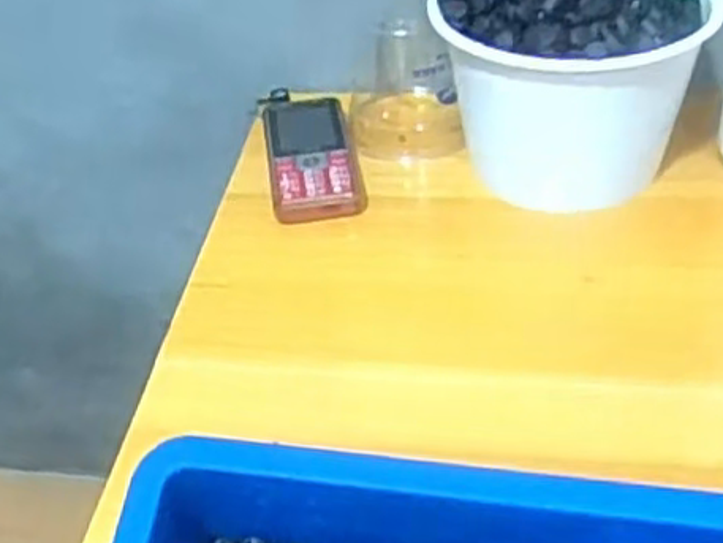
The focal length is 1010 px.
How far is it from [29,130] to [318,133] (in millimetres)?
283

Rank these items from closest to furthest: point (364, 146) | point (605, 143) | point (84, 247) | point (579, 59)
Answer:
point (579, 59) < point (605, 143) < point (364, 146) < point (84, 247)

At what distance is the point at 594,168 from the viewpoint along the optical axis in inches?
24.59

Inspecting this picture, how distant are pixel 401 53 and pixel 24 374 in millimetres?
596

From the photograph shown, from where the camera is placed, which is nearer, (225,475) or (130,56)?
(225,475)

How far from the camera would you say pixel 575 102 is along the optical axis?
1.978ft

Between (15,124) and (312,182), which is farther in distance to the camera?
(15,124)

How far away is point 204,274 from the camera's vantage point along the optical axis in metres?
0.612

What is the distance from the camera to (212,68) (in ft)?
2.570

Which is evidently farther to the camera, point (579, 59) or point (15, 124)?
point (15, 124)

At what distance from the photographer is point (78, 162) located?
0.848m

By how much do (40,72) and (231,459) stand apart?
0.510 meters

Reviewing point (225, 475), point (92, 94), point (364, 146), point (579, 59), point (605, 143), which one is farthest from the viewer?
point (92, 94)

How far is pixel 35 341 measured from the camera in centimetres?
103.1

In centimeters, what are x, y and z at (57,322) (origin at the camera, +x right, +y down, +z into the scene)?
(-30.6, 5.1, 100.1)

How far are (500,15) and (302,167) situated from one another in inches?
6.45

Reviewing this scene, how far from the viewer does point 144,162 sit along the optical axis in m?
0.845

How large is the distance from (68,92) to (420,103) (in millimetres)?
280

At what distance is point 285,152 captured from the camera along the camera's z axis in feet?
2.223

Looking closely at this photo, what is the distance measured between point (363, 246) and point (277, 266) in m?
0.064

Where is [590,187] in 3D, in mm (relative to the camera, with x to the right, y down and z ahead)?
(142, -52, 631)

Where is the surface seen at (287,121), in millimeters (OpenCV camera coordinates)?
(-53, -106, 709)

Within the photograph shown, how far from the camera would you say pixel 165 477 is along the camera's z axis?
35.0cm
